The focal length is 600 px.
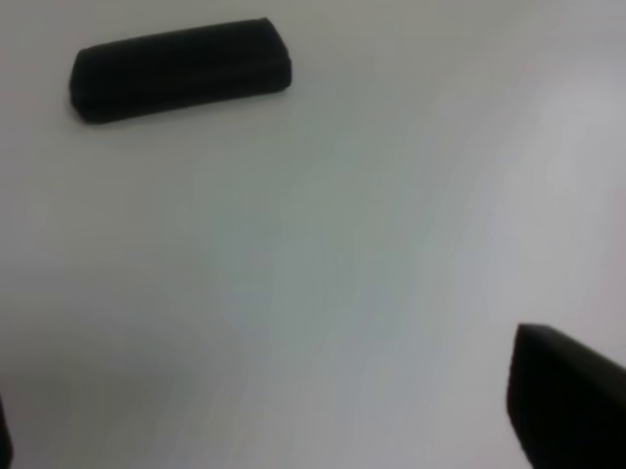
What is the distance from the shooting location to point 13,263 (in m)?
0.429

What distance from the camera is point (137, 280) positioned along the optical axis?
42.1 centimetres

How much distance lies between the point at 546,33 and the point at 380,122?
169 mm

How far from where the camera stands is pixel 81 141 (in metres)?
0.473

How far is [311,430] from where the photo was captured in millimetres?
376

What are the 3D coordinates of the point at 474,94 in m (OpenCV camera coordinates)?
(0.126, -0.123, 0.485)

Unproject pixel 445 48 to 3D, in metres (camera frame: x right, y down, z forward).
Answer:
(0.106, -0.167, 0.506)

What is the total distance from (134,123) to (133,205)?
0.075 meters

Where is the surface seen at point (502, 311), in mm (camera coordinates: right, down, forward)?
(124, 43, 407)

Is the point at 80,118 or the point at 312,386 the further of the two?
the point at 80,118

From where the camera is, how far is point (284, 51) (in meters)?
0.466

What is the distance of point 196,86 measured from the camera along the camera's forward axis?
46.4 centimetres

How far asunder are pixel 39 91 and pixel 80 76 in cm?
5.8

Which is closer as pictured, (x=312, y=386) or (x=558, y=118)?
(x=312, y=386)

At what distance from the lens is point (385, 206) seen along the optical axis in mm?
443

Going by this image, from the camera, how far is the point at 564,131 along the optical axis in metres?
0.467

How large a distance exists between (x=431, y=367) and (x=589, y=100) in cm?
25.6

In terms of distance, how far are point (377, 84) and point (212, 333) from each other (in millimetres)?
242

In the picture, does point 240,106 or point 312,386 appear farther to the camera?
point 240,106

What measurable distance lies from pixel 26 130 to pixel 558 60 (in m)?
0.432

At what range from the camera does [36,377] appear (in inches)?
15.51
